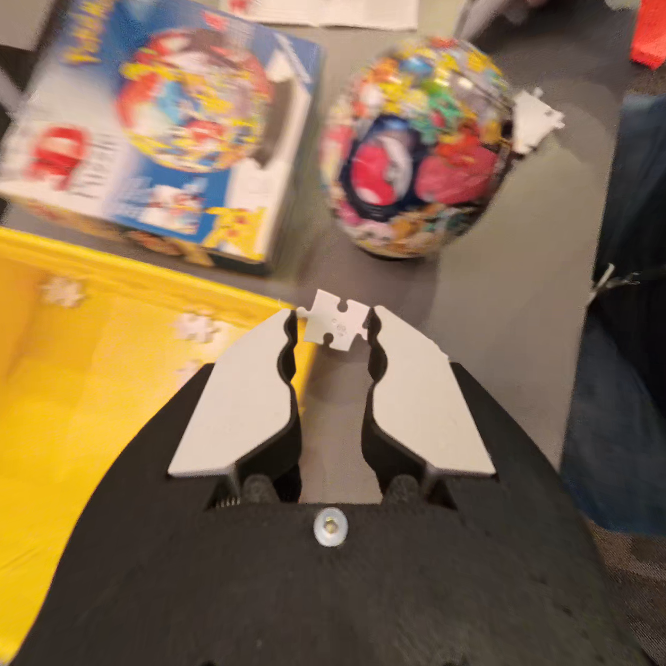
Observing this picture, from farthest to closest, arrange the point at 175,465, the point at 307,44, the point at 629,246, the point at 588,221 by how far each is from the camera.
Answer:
the point at 629,246 > the point at 588,221 > the point at 307,44 > the point at 175,465

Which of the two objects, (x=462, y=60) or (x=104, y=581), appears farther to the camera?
(x=462, y=60)

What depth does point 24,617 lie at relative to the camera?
154 mm

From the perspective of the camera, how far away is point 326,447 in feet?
0.807

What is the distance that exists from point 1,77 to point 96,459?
12.24 inches

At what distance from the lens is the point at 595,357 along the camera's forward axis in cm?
28.8

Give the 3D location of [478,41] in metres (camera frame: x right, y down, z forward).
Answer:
(0.149, -0.299, 0.287)

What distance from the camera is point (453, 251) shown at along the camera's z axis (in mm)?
264

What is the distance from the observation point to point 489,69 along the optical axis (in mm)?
142

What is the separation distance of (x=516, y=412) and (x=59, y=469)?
1.345 ft

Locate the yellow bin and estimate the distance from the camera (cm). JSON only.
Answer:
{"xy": [90, 378], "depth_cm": 26.1}

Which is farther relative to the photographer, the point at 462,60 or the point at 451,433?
the point at 462,60

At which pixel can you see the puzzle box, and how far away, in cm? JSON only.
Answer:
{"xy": [158, 137], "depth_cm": 20.8}

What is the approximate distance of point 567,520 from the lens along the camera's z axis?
53 mm

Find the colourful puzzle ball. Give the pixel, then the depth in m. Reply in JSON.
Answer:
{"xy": [418, 147], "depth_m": 0.147}

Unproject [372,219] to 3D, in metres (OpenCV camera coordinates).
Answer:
(0.025, -0.072, 0.177)

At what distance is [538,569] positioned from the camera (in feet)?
0.154

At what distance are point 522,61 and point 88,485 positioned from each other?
581mm

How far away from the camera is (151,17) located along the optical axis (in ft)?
0.704

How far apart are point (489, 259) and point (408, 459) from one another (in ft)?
0.838
